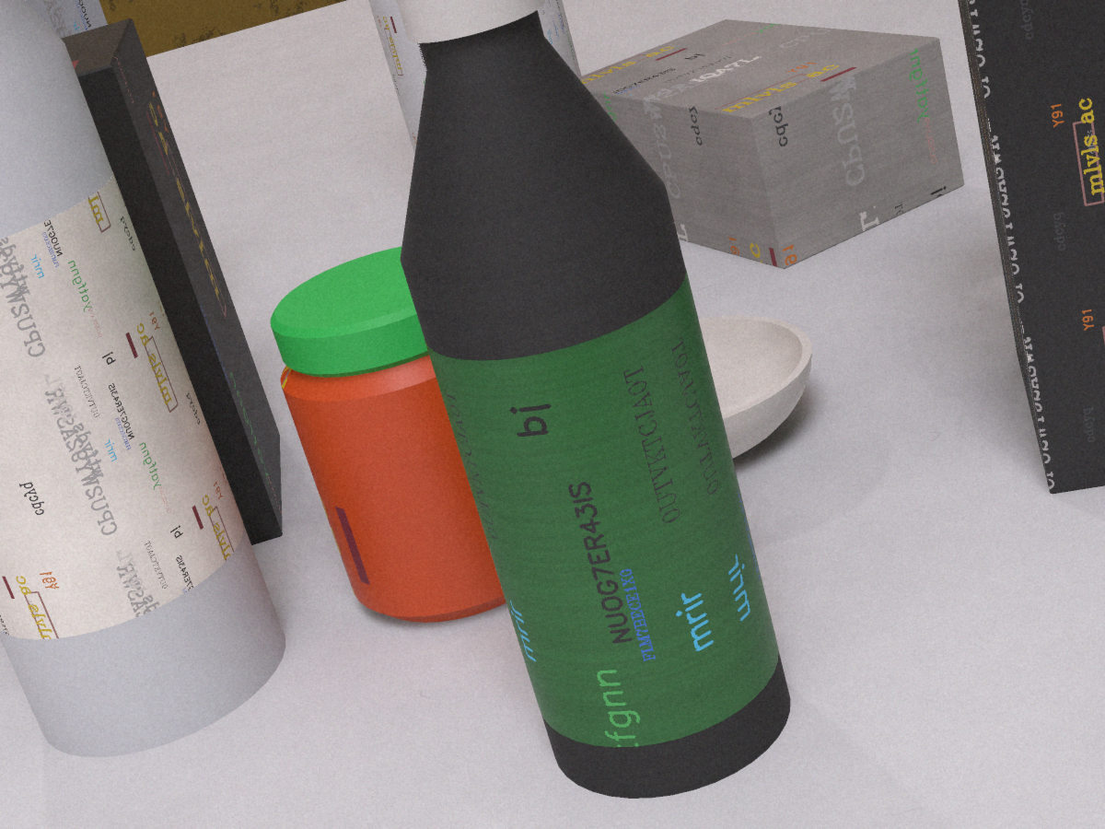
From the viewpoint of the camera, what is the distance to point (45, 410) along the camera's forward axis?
1.503 ft

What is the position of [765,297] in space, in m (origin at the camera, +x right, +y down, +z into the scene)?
(0.083, -0.045, 0.688)

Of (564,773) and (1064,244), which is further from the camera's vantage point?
(1064,244)

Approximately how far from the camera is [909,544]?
0.492m

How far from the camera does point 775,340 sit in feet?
1.947

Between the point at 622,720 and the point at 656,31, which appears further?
the point at 656,31

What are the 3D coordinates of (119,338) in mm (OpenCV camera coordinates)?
(-114, -20, 467)

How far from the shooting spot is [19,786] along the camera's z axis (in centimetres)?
49.8

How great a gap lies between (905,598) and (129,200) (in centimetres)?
26.8

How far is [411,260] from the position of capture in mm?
381

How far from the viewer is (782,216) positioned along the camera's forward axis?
0.703 meters

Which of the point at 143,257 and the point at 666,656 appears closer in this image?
the point at 666,656

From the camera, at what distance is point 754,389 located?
1.957ft

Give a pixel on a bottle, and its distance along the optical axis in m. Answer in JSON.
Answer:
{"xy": [585, 412], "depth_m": 0.377}

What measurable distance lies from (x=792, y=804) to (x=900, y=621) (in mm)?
75

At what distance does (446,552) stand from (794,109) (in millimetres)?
277

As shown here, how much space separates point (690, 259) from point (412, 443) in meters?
0.287

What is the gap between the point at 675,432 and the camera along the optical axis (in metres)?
0.387
